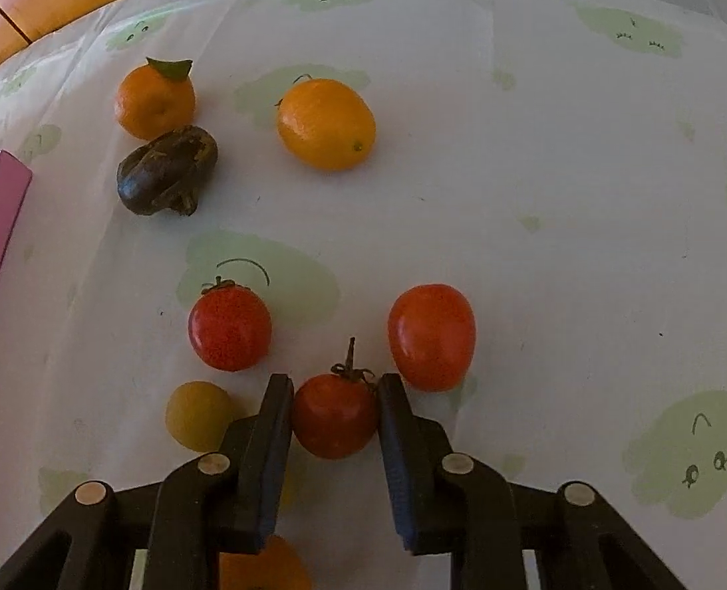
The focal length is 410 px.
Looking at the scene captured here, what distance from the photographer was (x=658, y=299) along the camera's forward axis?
0.385ft

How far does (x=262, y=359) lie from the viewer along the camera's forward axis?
13.0 centimetres

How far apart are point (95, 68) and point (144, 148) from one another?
0.18 m

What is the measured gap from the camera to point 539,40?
161 mm

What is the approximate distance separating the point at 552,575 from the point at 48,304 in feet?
0.74

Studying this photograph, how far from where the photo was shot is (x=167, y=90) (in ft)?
0.51

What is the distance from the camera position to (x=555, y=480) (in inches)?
4.22

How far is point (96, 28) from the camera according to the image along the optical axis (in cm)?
26.3

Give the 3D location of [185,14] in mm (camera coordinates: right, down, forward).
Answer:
(-126, -204, 225)

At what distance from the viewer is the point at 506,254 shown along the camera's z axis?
13.3cm

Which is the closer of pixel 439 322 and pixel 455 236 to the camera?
pixel 439 322

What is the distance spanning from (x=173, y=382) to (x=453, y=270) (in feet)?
0.36

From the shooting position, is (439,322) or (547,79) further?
(547,79)

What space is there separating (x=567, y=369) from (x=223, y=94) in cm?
19.7

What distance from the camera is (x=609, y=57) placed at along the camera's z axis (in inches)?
5.95

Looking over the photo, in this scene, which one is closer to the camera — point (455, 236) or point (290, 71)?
point (455, 236)

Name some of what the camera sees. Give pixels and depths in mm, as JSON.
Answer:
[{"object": "wrinkled dark fruit", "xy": [166, 169], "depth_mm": 138}, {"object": "leaf", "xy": [172, 69], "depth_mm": 155}, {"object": "stem", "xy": [350, 369], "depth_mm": 117}, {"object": "yellow fruit", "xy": [196, 414], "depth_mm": 116}, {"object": "cloud-print tablecloth", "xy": [609, 186], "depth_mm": 133}, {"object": "orange fruit", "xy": [327, 123], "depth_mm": 136}]

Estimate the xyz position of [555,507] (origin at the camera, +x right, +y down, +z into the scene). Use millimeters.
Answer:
(41, 45, 71)
